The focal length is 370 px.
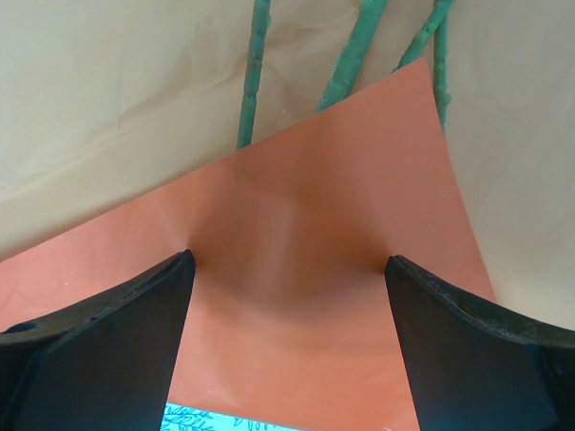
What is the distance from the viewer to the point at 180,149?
149 mm

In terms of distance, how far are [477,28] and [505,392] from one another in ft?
0.438

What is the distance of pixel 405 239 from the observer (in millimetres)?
160

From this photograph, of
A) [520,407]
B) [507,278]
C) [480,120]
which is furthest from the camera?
[507,278]

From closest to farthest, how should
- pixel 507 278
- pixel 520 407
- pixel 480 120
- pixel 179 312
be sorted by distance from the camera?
pixel 520 407
pixel 179 312
pixel 480 120
pixel 507 278

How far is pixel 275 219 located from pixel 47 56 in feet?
0.341

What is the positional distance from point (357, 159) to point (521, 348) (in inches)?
3.91

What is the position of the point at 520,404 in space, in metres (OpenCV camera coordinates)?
(0.040, 0.033, 0.063)

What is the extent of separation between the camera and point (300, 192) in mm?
152

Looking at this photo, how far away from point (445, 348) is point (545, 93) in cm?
12.2

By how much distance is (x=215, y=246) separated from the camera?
158 mm

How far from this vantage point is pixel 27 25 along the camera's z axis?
133mm

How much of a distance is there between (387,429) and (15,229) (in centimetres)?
20.1

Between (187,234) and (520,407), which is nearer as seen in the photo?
(520,407)

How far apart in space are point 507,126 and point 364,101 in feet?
0.209

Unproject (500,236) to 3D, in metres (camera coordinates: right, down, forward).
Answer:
(0.098, 0.010, 0.170)

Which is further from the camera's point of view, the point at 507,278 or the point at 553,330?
the point at 507,278

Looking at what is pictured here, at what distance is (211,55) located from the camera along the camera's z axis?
0.139 metres

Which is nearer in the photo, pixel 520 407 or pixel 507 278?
pixel 520 407

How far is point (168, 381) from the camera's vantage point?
123 millimetres

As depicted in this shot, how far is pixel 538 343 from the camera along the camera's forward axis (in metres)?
0.061

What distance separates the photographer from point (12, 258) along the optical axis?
0.518 feet

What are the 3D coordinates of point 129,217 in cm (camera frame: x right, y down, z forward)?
(-6.5, 0.1, 15.4)
